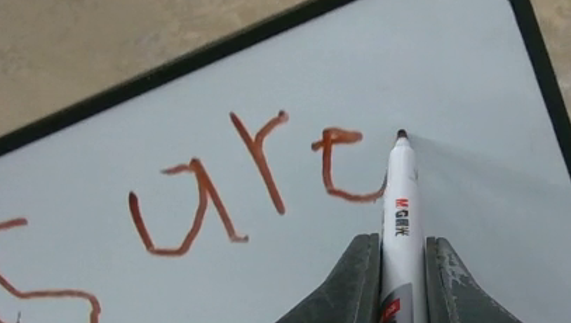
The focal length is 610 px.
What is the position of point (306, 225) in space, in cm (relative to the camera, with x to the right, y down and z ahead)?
(0.7, 2.1, 20.0)

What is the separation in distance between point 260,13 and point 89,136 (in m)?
0.31

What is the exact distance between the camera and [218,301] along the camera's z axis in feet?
0.72

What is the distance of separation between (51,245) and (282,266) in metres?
0.08

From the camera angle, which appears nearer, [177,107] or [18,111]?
[177,107]

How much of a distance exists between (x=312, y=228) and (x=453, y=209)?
0.05 meters

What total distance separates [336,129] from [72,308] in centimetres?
11.5

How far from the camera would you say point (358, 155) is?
186mm

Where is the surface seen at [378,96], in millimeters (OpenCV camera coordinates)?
(27, -19, 178)

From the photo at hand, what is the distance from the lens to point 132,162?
20.2cm

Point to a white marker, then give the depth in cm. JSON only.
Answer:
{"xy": [397, 194], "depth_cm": 15.0}

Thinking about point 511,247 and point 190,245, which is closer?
point 511,247

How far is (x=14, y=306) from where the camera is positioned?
0.767 feet

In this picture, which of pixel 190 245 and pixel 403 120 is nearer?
pixel 403 120

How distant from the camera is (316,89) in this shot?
18.1 centimetres

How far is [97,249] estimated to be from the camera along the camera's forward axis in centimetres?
21.8

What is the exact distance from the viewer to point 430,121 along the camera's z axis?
17.6 centimetres

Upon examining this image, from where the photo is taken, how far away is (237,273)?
0.697 feet
